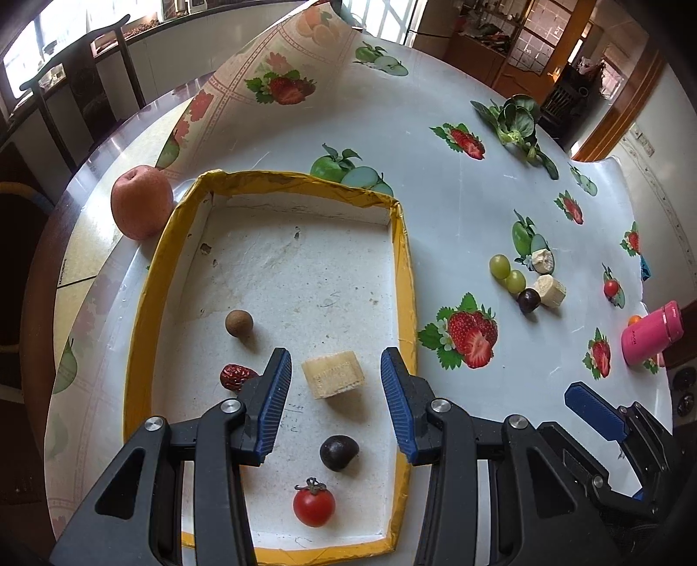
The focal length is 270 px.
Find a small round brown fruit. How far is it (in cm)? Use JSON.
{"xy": [238, 321], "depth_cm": 18.4}
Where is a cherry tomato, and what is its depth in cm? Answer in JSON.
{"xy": [313, 502], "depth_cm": 13.2}
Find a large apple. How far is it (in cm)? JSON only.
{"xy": [141, 195], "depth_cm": 18.6}
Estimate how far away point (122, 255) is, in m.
0.212
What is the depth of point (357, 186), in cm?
26.9
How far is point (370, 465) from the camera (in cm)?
16.9
